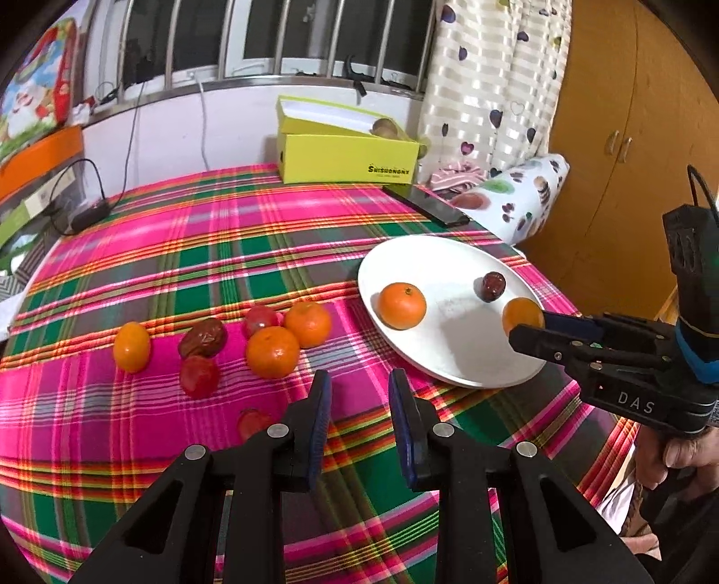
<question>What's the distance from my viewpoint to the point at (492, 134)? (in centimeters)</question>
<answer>68.7</answer>
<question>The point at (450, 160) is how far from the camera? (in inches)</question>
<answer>29.5</answer>
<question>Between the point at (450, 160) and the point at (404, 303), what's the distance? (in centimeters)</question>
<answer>74.7</answer>
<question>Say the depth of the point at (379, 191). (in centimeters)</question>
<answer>48.0</answer>
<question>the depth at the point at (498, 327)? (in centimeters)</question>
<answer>24.7</answer>
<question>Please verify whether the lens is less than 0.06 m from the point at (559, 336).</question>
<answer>No.</answer>
